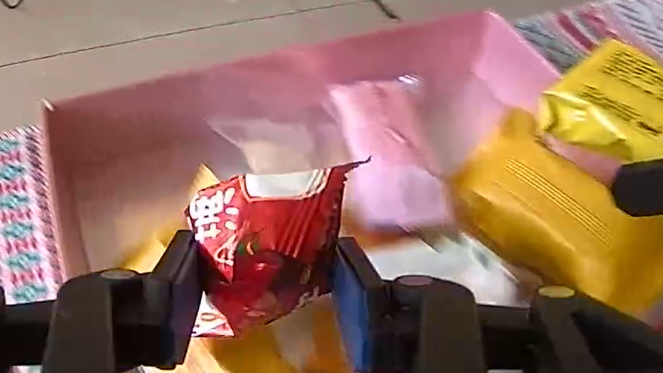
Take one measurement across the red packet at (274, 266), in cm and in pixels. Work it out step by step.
True size ≈ 3.3 cm
Edges: (269, 174), (278, 316)
Size in the image = √((278 − 269)² + (316 − 174)²) = 142 px
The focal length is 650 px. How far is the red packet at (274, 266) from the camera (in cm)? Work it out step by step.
Depth = focal length × true size ÷ size in the image = 650 × 3.3 ÷ 142 = 15.1 cm
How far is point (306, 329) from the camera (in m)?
0.235
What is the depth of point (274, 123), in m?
0.308
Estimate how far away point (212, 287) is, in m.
0.140
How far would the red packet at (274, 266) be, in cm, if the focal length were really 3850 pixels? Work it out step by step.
Depth = focal length × true size ÷ size in the image = 3850 × 3.3 ÷ 142 = 89.5 cm
